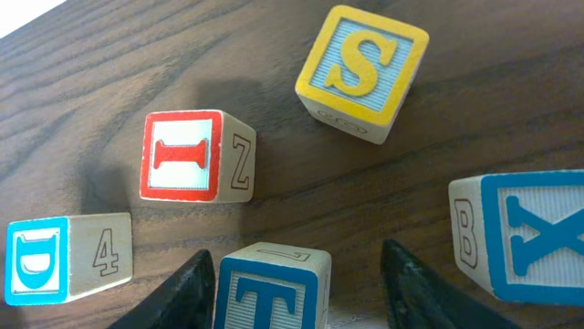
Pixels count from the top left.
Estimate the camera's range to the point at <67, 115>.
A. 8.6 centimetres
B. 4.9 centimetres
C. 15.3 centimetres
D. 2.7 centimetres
C.
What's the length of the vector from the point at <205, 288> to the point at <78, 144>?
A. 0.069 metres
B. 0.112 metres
B.
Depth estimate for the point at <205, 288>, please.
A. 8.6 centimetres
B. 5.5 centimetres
A.
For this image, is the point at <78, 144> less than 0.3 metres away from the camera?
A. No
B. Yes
B.
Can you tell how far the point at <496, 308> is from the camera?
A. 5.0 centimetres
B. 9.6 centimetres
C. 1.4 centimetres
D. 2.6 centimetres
B.
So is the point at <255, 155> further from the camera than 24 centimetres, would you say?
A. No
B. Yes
A.
